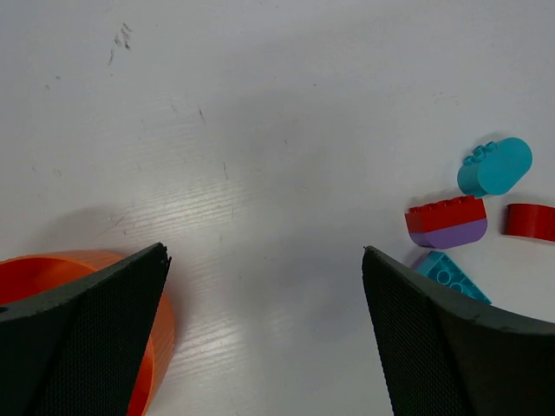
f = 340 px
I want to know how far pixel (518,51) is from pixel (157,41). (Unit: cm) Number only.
37
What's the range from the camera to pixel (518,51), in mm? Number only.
355
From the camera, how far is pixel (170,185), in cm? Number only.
32
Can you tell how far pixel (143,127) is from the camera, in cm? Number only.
32
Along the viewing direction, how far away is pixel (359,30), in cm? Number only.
34
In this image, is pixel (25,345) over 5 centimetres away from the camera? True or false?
True
